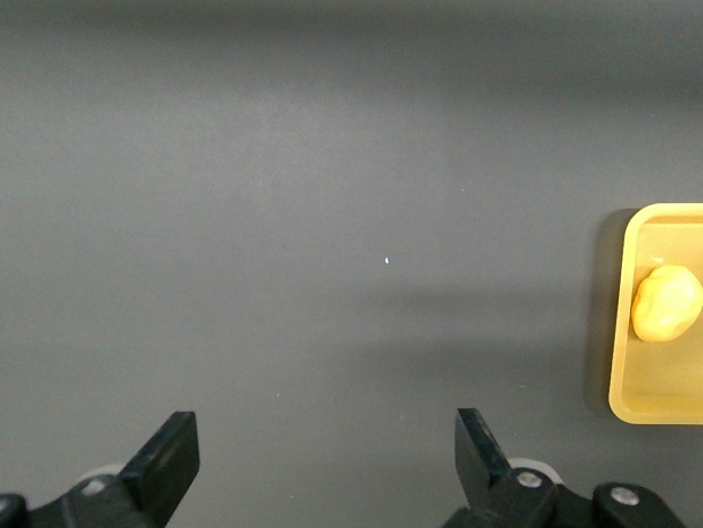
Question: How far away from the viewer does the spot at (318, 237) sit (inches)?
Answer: 20.8 inches.

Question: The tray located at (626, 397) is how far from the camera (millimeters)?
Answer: 537 millimeters.

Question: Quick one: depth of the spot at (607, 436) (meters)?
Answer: 0.553 meters.

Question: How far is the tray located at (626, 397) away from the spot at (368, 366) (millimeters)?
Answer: 322 millimeters.

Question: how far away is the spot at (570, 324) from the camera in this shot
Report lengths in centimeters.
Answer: 53.3 centimeters.

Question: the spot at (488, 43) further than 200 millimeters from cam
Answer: Yes.

